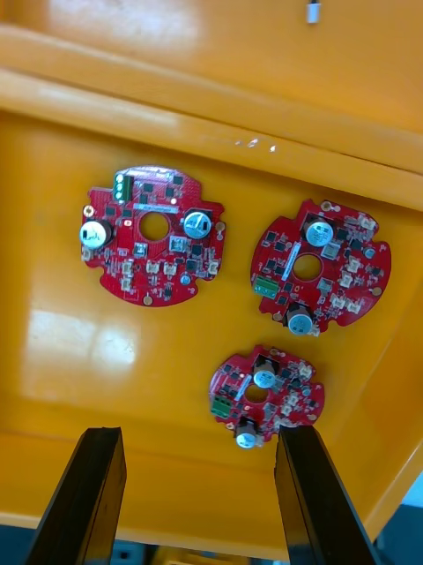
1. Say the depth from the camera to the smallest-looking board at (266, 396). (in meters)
The camera is 0.283 meters from the smallest-looking board at (266, 396).
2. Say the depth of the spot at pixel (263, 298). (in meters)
The camera is 0.246 meters from the spot at pixel (263, 298).
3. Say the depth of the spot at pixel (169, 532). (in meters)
The camera is 0.271 meters from the spot at pixel (169, 532).
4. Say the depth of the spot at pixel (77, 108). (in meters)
The camera is 0.143 meters from the spot at pixel (77, 108).
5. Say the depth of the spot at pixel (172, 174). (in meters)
The camera is 0.214 meters from the spot at pixel (172, 174).
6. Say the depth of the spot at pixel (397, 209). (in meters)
The camera is 0.222 meters from the spot at pixel (397, 209).
